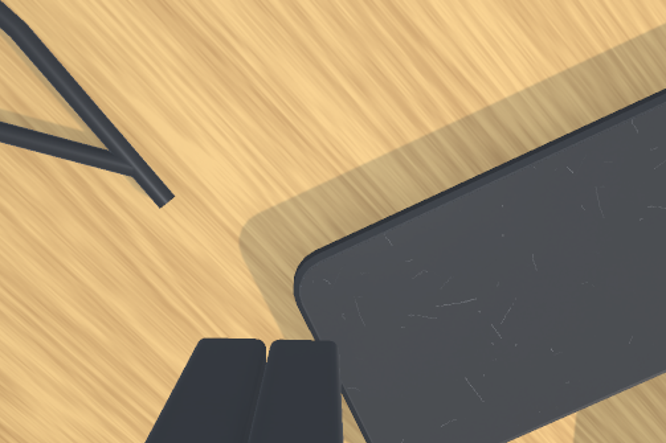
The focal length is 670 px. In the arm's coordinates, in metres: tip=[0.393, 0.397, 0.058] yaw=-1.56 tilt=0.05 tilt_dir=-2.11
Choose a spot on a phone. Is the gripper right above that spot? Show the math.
Phone: at (550, 277)
Going straight down, the gripper lands at: (276, 297)
Error right in the picture ≈ 0.070 m
Error up in the picture ≈ 0.010 m
Picture right, in the arm's axes = (cos(yaw), sin(yaw)) = (cos(-1.56), sin(-1.56)) = (0.011, -1.000)
Picture up, in the arm's axes = (-sin(yaw), cos(yaw)) = (1.000, 0.011)
Move = error right * picture right + error up * picture up = 0.070 * (0.011, -1.000) + 0.010 * (1.000, 0.011) = (0.011, -0.070) m
Target = tip + move = (0.393, 0.397) + (0.011, -0.070) = (0.404, 0.327) m
Length of the move = sqrt(0.011^2 + (-0.070)^2) = 0.071 m
Lined up (within 0.02 m)? 0.071 >= 0.02, so no
